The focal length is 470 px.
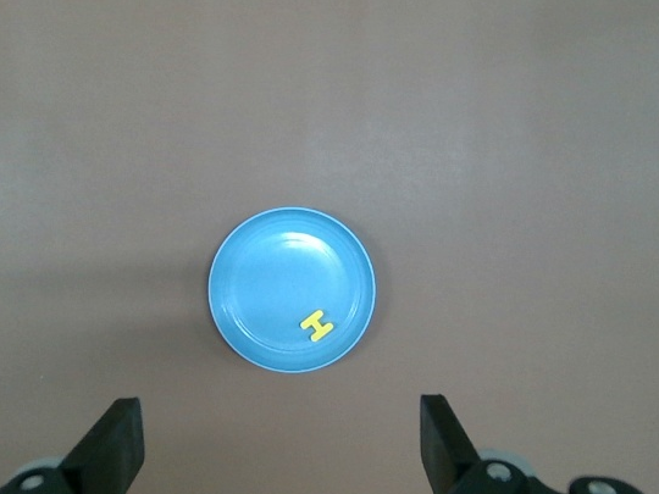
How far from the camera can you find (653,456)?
0.621m

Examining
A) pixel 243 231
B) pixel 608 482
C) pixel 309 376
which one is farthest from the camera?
pixel 309 376

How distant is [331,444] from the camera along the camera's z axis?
599mm

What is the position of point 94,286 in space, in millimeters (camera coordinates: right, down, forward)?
(-289, 48, 570)

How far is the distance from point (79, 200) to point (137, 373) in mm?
225

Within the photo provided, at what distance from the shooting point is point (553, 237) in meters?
0.594

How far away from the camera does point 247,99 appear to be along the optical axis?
1.851 feet

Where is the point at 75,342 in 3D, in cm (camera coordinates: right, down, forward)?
(-31.5, 11.8, 57.4)

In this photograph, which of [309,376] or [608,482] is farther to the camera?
[309,376]

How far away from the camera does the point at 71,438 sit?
22.95 inches

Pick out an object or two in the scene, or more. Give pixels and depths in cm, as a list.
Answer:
- blue plate (275, 266): 57.3 cm

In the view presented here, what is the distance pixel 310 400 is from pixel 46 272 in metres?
0.362

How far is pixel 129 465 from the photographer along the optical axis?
139 millimetres

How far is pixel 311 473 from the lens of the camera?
601 millimetres

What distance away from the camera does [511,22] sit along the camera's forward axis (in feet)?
1.880

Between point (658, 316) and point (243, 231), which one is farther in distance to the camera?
point (658, 316)

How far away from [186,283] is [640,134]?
23.29 inches

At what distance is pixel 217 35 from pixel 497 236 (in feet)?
1.380
